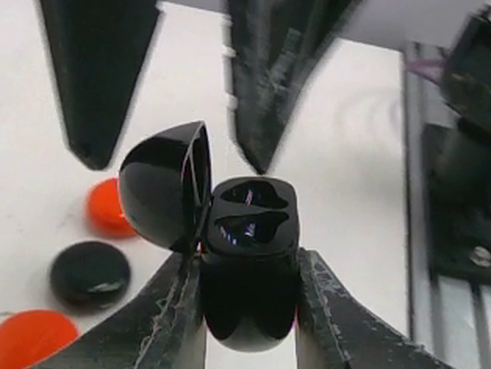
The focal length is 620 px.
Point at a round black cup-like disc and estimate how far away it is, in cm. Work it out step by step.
Location: (88, 274)
Edges: (50, 275), (130, 275)
Size in the image = 130 - 50 = 80 px
Real size: about 4.6 cm
Depth = focal length * real size / size in the image = 620 * 4.6 / 80 = 35.6 cm
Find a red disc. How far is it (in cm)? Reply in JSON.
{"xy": [105, 214], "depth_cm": 40.6}
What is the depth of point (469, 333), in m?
0.394
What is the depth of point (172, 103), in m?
0.556
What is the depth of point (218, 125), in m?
0.538
